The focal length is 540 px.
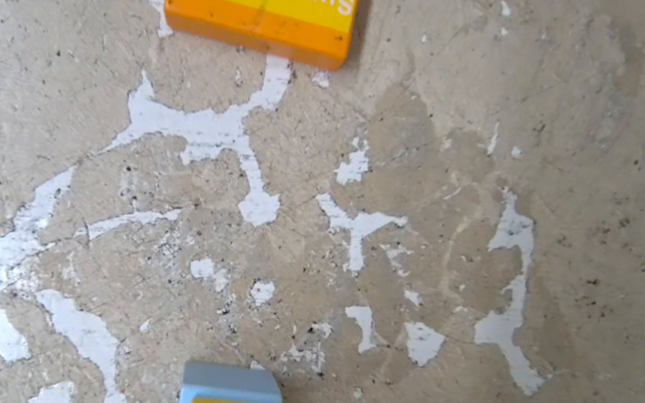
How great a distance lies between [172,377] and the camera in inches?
6.81

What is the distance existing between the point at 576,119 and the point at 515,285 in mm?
60

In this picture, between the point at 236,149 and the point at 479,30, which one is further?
the point at 479,30

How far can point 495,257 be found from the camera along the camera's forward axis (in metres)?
0.201

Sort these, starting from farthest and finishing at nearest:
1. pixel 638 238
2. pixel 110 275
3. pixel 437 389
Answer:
pixel 638 238, pixel 437 389, pixel 110 275

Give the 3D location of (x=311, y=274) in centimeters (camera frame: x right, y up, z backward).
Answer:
(-0.5, -2.5, -18.6)

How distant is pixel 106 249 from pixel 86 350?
0.106 ft

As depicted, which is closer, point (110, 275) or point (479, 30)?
point (110, 275)

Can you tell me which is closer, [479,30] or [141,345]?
[141,345]

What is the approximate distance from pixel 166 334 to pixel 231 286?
1.05 inches

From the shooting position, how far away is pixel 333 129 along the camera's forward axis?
0.626 ft

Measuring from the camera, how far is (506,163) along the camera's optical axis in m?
0.204

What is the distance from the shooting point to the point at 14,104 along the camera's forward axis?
0.167 m

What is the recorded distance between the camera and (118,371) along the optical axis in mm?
169

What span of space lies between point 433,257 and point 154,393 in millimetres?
107

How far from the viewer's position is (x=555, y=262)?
0.207 m

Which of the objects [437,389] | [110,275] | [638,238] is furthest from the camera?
[638,238]

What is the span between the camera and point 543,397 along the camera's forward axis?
0.203 m

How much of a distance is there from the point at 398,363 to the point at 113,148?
0.120 meters

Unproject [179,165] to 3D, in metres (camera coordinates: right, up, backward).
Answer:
(-0.048, 0.011, -0.178)

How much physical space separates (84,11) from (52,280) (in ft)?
0.269

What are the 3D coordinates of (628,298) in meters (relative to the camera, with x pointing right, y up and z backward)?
(0.112, -0.036, -0.213)

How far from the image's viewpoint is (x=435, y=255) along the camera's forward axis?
7.74 inches
